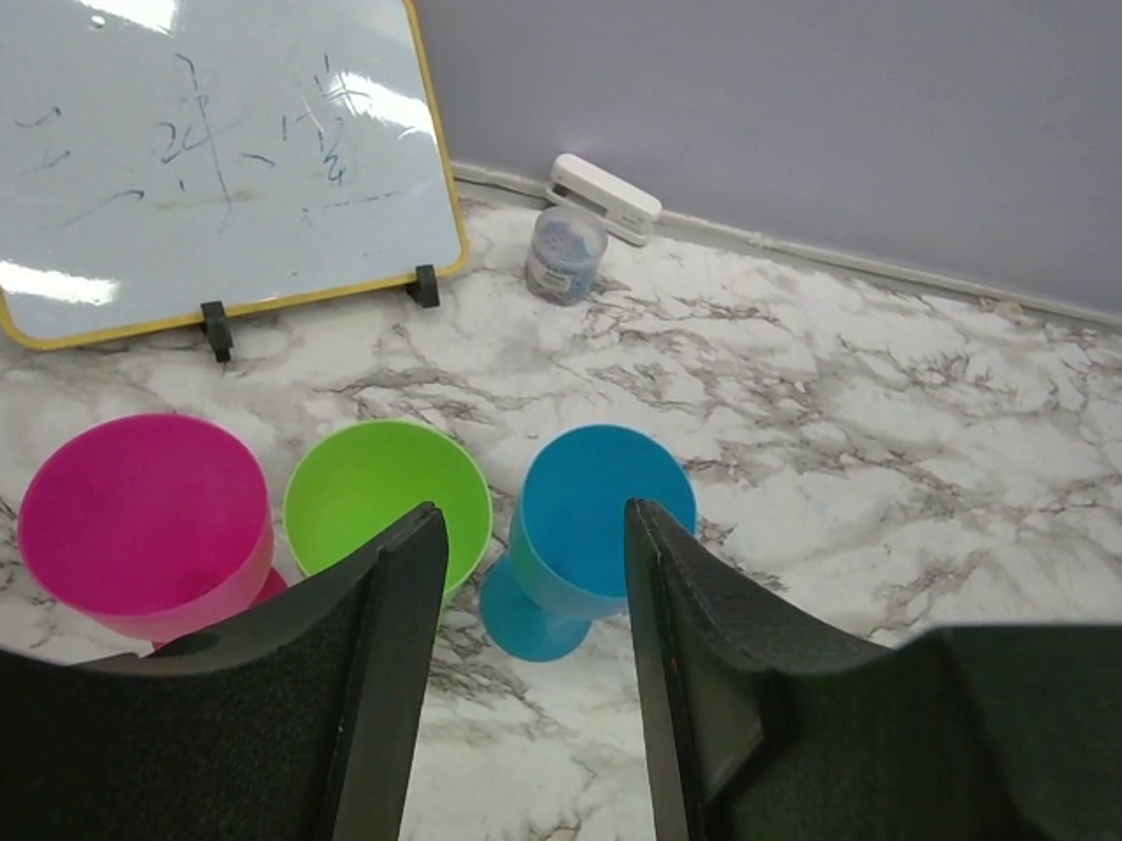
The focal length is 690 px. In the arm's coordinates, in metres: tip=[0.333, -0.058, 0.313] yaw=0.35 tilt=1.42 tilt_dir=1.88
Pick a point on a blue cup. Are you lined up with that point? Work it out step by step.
Blue cup: at (609, 465)
Where the gripper would land, going straight down: (419, 718)
Error right in the image ≈ 0.068 m
Error up in the image ≈ 0.095 m
Image right, in the arm's axes = (cos(yaw), sin(yaw)) = (cos(0.35), sin(0.35)) = (0.939, 0.343)
Image up, in the arm's axes = (-sin(yaw), cos(yaw)) = (-0.343, 0.939)
Move = error right × image right + error up × image up = 0.068 × (0.939, 0.343) + 0.095 × (-0.343, 0.939) = (0.031, 0.113) m
New position = tip + move = (0.333, -0.058) + (0.031, 0.113) = (0.364, 0.055) m
Length of the move = √(0.031² + 0.113²) = 0.117 m
Lined up (within 0.02 m)? 0.117 ≥ 0.02, so no
